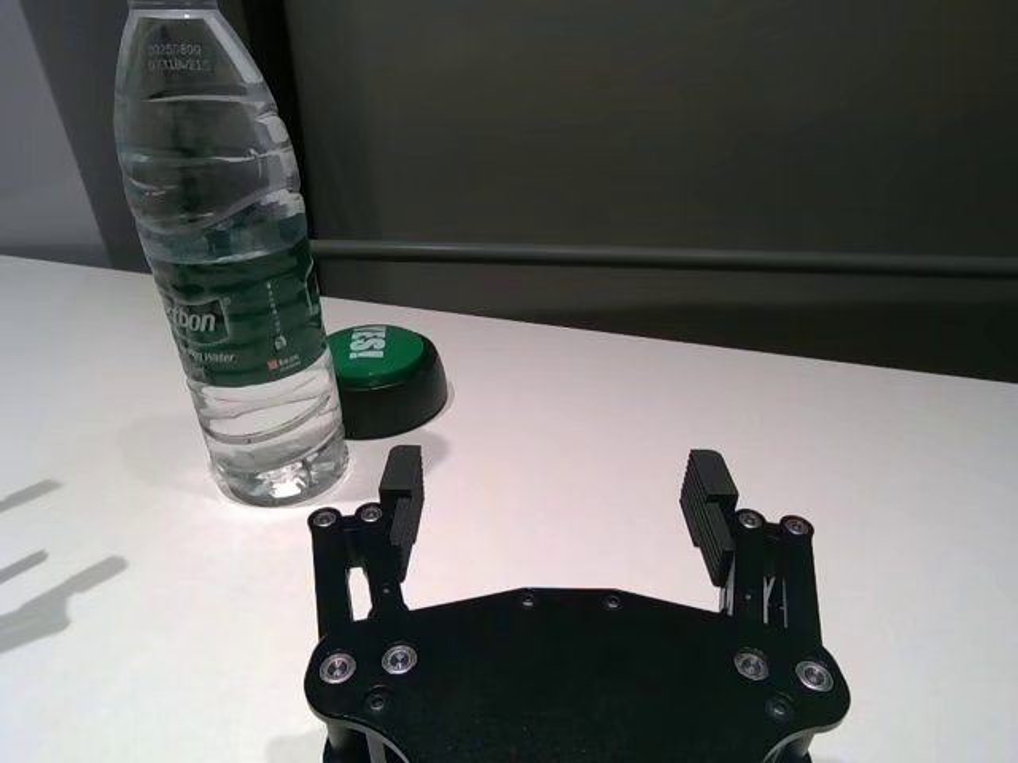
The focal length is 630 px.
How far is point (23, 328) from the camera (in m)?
0.457
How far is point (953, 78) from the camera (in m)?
0.718
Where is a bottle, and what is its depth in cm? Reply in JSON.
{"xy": [202, 142], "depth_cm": 21.5}
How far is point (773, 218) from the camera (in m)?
0.830
